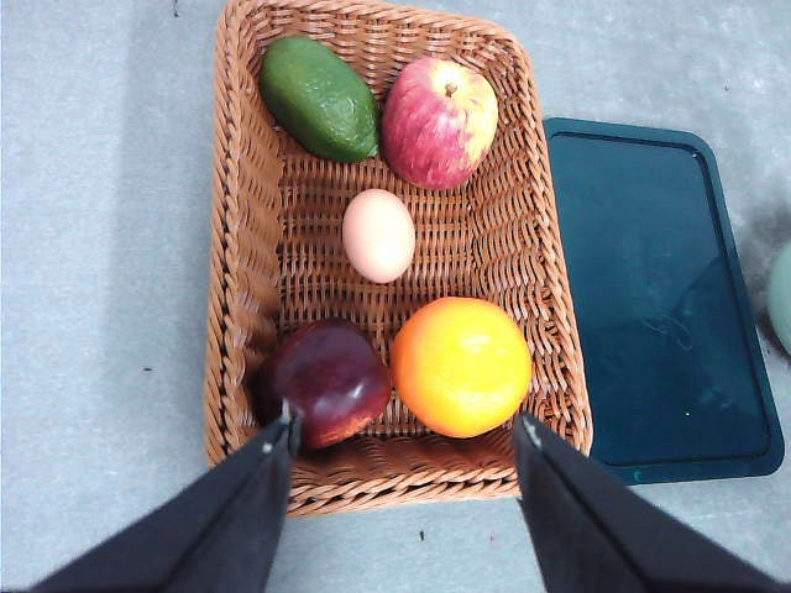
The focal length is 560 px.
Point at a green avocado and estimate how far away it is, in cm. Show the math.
Pixel: (317, 98)
Endpoints: (291, 133), (351, 69)
Size in the image = √((351 - 291)² + (133 - 69)²) = 88 px
Physical size ≈ 5.3 cm
Depth = focal length × physical size / size in the image = 560 × 5.3 / 88 = 33.7 cm
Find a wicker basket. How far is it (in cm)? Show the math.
Pixel: (284, 277)
Endpoints: (212, 231), (557, 221)
Size in the image = √((557 - 212)² + (231 - 221)²) = 345 px
Physical size ≈ 19.8 cm
Depth = focal length × physical size / size in the image = 560 × 19.8 / 345 = 32.1 cm
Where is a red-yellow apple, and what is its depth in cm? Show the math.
Pixel: (440, 108)
Endpoints: (418, 185), (458, 64)
Size in the image = √((458 - 418)² + (185 - 64)²) = 127 px
Physical size ≈ 7.6 cm
Depth = focal length × physical size / size in the image = 560 × 7.6 / 127 = 33.5 cm
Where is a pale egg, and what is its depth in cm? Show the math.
Pixel: (377, 221)
Endpoints: (378, 189), (378, 282)
Size in the image = 282 - 189 = 93 px
Physical size ≈ 5.6 cm
Depth = focal length × physical size / size in the image = 560 × 5.6 / 93 = 33.7 cm
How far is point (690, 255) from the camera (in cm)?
43.5
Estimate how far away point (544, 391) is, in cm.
32.2
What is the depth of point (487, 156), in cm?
38.8
